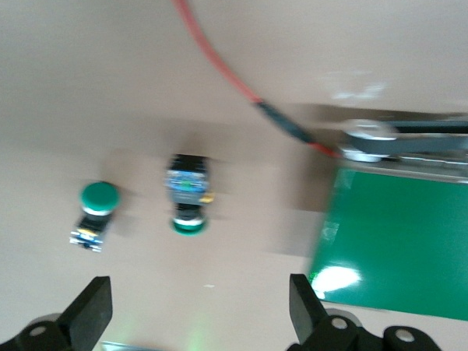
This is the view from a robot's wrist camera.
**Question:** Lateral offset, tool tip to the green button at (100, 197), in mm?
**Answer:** left by 115

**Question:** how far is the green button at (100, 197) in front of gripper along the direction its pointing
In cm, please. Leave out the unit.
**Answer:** 14.9

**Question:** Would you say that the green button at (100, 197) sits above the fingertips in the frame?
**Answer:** yes

